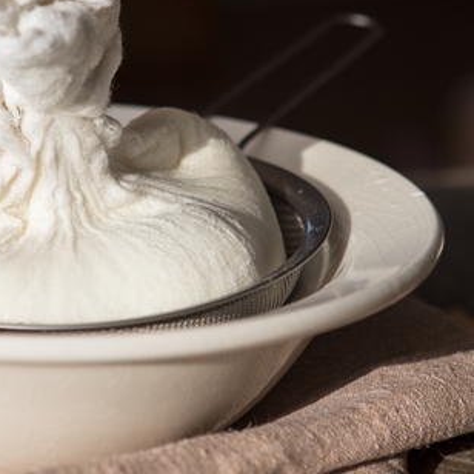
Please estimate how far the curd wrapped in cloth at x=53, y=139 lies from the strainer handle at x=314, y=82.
About 198 mm.

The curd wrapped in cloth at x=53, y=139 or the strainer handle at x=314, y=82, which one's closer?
The curd wrapped in cloth.

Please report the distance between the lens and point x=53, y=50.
About 591 mm.

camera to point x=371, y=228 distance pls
About 669 mm.

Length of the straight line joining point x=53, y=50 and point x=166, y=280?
About 90 mm.

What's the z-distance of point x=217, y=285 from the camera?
About 616 mm.

